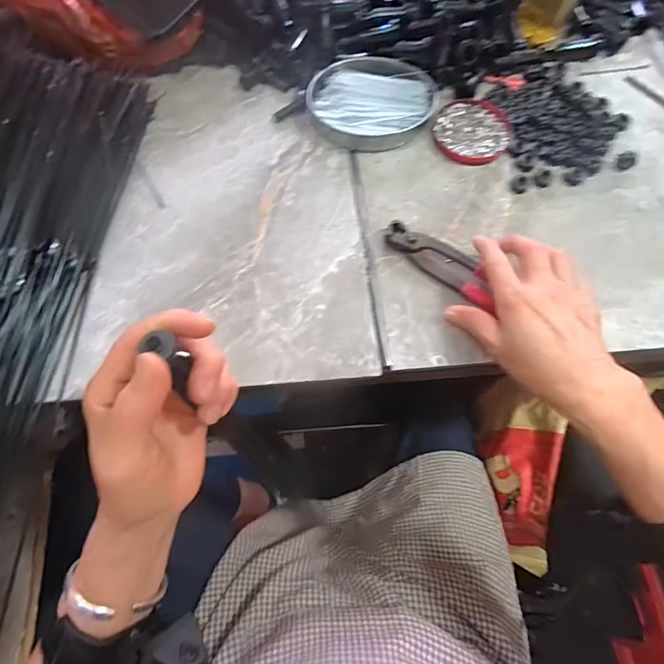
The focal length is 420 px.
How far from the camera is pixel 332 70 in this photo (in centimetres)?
46.4

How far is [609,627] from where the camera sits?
3.257 feet

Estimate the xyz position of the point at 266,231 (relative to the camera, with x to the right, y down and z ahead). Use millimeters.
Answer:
(-67, -103, 419)

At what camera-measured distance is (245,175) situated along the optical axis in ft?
1.438

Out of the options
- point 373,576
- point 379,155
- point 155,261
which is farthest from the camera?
point 373,576

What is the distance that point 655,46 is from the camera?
0.527 meters

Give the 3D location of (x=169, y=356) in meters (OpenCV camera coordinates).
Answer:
(-0.079, 0.011, 0.201)

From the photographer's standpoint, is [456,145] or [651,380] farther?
[651,380]

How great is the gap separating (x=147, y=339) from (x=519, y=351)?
0.879 feet

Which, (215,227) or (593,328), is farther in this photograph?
(215,227)

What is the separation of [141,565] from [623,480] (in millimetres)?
317

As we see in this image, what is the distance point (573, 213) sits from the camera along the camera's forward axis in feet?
1.471

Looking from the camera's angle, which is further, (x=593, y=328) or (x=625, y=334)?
(x=625, y=334)

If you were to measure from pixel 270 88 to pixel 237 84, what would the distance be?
4.0cm

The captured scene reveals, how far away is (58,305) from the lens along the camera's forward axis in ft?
1.202

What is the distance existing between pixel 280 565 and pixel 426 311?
0.352 meters

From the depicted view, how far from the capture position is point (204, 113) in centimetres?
46.6

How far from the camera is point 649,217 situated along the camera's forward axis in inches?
17.87

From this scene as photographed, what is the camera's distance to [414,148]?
1.516 ft

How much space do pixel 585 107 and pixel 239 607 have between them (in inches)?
26.22

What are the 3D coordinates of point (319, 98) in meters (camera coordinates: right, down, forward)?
(-0.015, -0.256, 0.451)

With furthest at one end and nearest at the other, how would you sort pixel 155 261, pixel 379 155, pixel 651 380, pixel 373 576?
pixel 651 380 > pixel 373 576 > pixel 379 155 > pixel 155 261

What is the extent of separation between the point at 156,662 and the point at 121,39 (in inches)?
22.20
